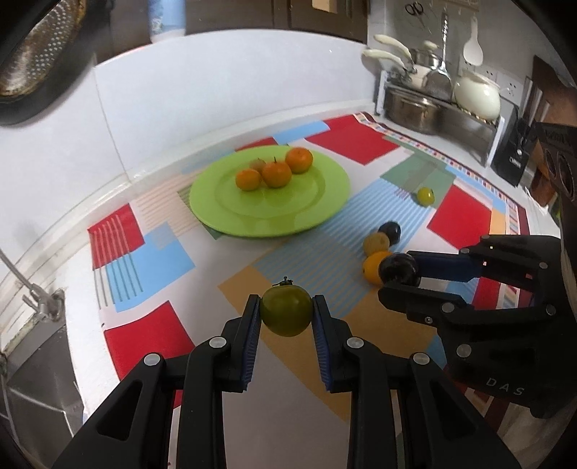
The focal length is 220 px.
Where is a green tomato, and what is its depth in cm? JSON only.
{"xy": [287, 315], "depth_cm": 10.6}
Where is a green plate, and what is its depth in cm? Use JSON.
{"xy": [324, 201], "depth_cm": 26.7}
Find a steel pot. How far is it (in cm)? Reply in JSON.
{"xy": [414, 108], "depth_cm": 47.1}
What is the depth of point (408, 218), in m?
0.264
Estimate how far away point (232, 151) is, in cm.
37.1
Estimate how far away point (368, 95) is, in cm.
55.5
